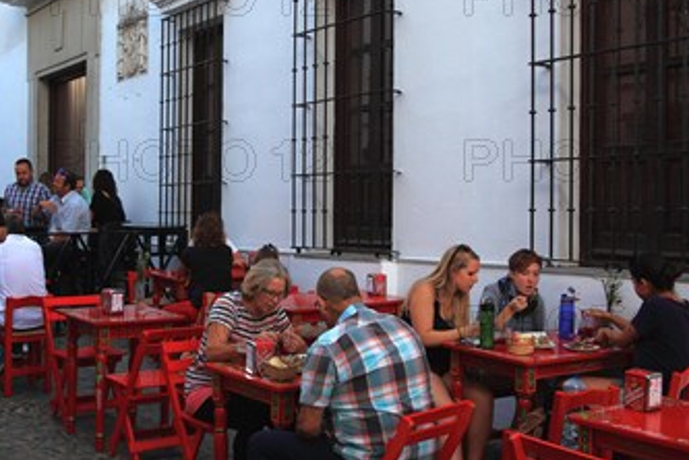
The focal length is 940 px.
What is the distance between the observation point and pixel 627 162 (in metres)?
5.82

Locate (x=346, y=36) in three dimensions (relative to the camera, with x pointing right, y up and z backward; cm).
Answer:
(1, 163, -797)

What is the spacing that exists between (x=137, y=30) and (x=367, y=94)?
14.2 ft

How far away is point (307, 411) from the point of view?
3675 millimetres

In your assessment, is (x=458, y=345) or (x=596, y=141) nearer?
(x=458, y=345)

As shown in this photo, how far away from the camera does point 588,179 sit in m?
6.04

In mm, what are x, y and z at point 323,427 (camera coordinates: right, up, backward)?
(-85, -788, -3782)

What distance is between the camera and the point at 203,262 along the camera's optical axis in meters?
7.02

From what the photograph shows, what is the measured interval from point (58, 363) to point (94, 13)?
6.57 m

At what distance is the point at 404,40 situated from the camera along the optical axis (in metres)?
7.14

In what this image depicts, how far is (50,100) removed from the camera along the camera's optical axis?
1360 centimetres

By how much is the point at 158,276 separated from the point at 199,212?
1.48 m

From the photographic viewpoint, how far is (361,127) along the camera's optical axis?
25.8ft

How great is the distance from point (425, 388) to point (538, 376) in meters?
1.22

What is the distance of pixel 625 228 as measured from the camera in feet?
19.2

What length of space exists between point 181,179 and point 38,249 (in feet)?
10.6

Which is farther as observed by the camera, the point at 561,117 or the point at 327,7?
the point at 327,7

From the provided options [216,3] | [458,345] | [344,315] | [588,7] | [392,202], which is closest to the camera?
[344,315]

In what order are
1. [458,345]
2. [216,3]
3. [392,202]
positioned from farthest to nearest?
[216,3]
[392,202]
[458,345]

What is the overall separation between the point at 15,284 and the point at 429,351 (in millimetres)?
3285

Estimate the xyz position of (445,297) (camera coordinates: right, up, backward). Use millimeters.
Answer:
(565, -378, -5399)

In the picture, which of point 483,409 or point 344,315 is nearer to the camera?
point 344,315

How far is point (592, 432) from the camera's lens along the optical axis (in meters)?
3.72
